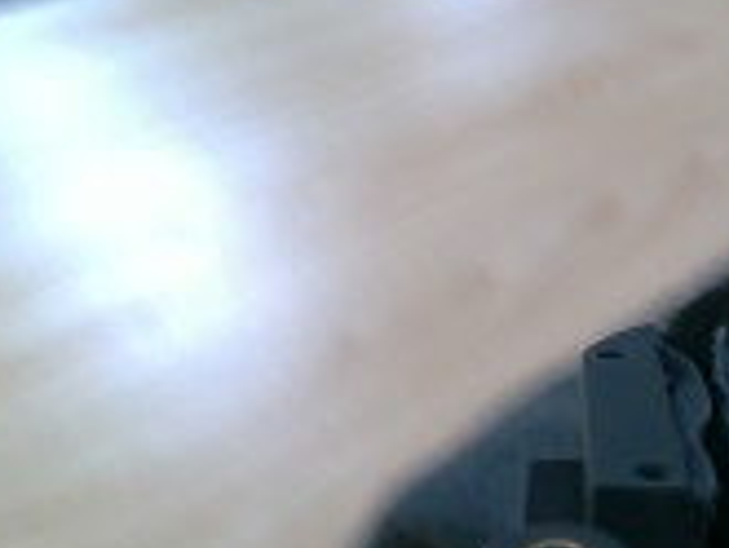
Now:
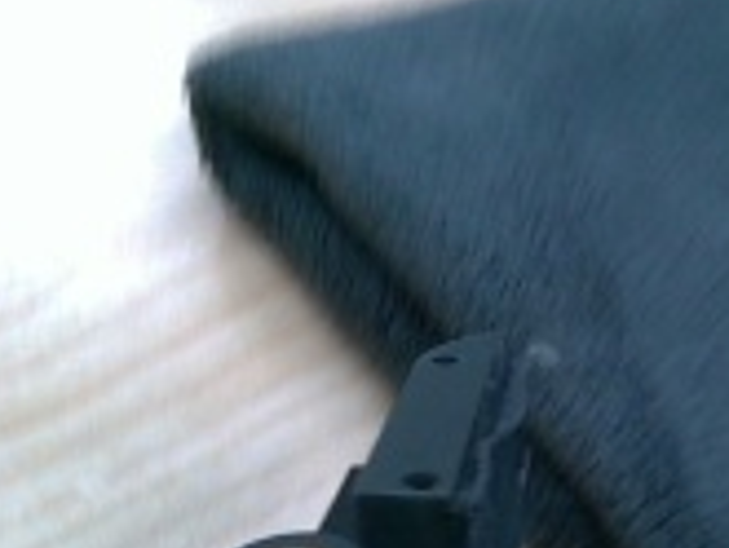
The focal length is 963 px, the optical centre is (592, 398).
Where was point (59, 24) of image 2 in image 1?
[257, 484]
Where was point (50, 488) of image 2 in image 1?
out of view
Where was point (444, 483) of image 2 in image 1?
on the gripper
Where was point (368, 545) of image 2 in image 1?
on the gripper
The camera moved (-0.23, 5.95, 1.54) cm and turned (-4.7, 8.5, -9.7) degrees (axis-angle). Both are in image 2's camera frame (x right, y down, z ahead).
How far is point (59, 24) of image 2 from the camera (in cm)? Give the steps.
In image 1: (257, 484)
Lens distortion: small
Corrected for the turn = (257, 484) rotated by (4.7, -8.5, 9.7) degrees = (84, 334)
Shift in y = 334 - 24 = 310 px
Pixels from centre = 334 - 398 = -64 px
Depth = (focal length · move down - pixels from centre · move ahead) / shift = (963 · 5.95 - (-64) · 1.54) / 310 = (5729.85 - (-98.56)) / 310 = 5828.41 / 310 = 18.8 cm
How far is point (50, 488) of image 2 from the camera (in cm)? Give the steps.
In image 1: out of view, so can't triangulate
Estimated depth ≈ 12.8 cm
